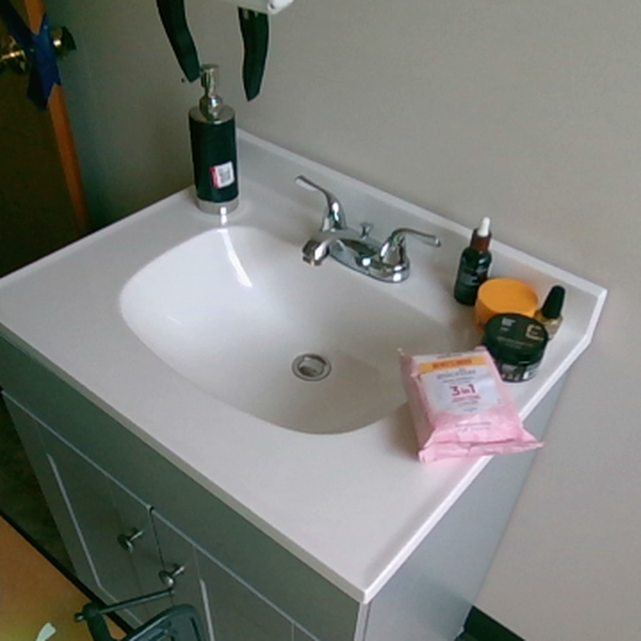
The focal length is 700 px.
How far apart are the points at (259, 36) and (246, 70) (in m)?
0.036
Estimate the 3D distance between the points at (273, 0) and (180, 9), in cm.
13.9
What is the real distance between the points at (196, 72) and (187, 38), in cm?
3.9
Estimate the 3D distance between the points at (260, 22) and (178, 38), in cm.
10.9
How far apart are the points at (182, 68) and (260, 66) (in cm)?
10.0
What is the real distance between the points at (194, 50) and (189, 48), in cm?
0.9
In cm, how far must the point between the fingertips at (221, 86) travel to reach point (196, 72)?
4.1
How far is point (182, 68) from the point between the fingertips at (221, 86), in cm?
4.8
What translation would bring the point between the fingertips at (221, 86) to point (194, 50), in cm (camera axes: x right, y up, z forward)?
-2.9, 3.9, -0.1
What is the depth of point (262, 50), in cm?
71.8
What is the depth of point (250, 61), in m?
0.713
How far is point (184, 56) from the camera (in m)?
0.759
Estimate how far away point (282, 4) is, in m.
0.649
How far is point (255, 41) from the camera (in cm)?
70.0
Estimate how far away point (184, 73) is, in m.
0.775
